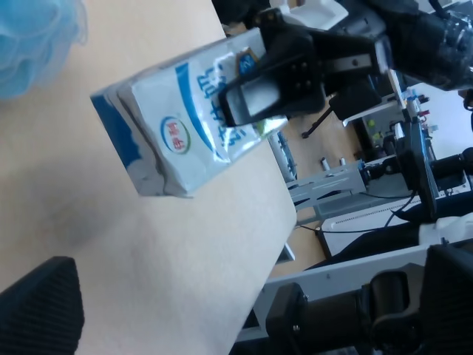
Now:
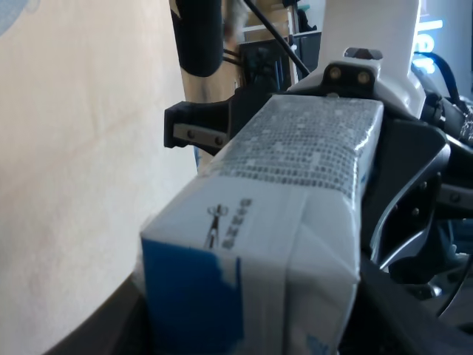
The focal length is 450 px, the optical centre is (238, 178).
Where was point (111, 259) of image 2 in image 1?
[202, 240]
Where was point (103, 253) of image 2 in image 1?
[193, 234]
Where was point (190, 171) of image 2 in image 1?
[271, 169]
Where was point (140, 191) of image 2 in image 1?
[221, 186]
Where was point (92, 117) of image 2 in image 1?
hidden
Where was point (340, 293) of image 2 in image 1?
on the gripper
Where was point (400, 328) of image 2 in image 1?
on the gripper
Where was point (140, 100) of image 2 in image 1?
hidden
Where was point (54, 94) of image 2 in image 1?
hidden
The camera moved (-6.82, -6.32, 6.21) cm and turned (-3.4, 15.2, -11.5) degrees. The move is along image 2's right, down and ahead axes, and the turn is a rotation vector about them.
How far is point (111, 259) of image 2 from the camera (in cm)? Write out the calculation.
In image 1: (202, 240)
Lens distortion: small
Without the rotation = (202, 240) rotated by (3.4, -15.2, 11.5) degrees = (68, 195)
Shift in y = 195 - 259 = -64 px
Pixels from centre = 195 - 178 = 17 px
Depth = (focal length * move down - pixels from centre * move ahead) / shift = (450 * (-6.32) - 17 * 6.21) / (-64) = (-2844 - 105.57) / (-64) = -2949.57 / (-64) = 46.1 cm
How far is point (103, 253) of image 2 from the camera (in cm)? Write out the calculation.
In image 1: (193, 234)
Lens distortion: small
Without the rotation = (193, 234) rotated by (3.4, -15.2, 11.5) degrees = (59, 187)
Shift in y = 187 - 253 = -66 px
Pixels from centre = 187 - 178 = 9 px
Depth = (focal length * move down - pixels from centre * move ahead) / shift = (450 * (-6.32) - 9 * 6.21) / (-66) = (-2844 - 55.89) / (-66) = -2899.89 / (-66) = 43.9 cm
